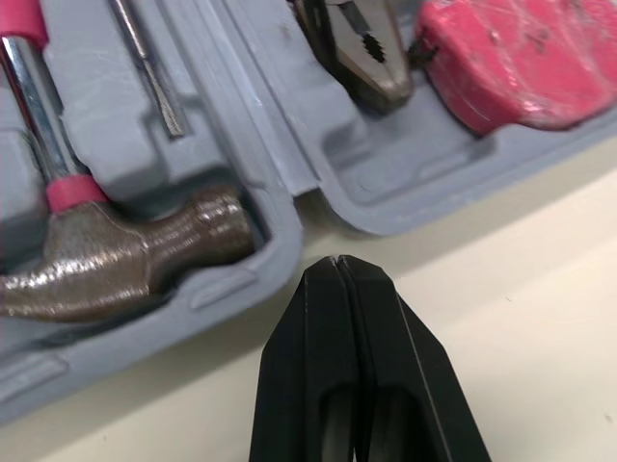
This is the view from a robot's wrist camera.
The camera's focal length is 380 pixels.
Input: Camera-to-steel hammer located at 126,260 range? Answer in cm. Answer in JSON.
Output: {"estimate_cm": 8.8}
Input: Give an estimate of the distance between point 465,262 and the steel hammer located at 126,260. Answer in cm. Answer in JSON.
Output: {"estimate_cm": 9.1}
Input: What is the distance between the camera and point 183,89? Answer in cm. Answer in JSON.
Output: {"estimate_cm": 9.9}
